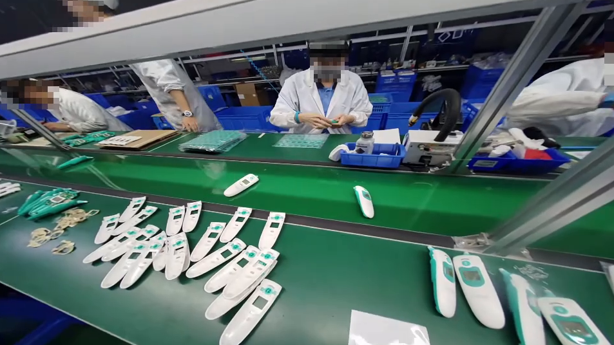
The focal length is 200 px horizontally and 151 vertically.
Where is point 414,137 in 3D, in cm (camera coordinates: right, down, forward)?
(35.6, -15.0, 72.4)

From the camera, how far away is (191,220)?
1.755 feet

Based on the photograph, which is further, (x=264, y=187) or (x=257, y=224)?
(x=264, y=187)

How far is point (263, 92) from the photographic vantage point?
11.089 feet

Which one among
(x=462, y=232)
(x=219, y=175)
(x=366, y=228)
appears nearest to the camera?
(x=366, y=228)

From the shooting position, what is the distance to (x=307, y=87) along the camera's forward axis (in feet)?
3.665

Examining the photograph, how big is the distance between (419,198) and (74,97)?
7.639 feet

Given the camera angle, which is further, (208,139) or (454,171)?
(208,139)

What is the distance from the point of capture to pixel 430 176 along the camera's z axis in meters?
0.733

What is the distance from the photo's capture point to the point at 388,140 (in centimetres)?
87.1

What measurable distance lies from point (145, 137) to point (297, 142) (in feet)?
3.267

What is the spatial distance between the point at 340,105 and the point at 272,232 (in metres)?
0.997

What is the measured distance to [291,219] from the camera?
51.1cm

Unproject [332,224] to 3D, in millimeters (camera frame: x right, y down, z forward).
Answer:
(62, 168, 476)

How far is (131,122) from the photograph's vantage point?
3348 mm

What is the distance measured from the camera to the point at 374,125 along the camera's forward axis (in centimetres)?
189.4

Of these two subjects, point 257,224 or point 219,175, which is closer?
point 257,224

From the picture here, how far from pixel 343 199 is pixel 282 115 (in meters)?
0.661

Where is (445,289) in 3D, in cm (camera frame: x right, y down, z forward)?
(23.0, 26.0, 31.7)

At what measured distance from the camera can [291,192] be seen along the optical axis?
915 mm

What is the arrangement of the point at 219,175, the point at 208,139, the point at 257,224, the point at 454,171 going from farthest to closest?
the point at 219,175, the point at 208,139, the point at 454,171, the point at 257,224

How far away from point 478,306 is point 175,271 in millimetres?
554

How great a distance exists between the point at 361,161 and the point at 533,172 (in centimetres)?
50.9
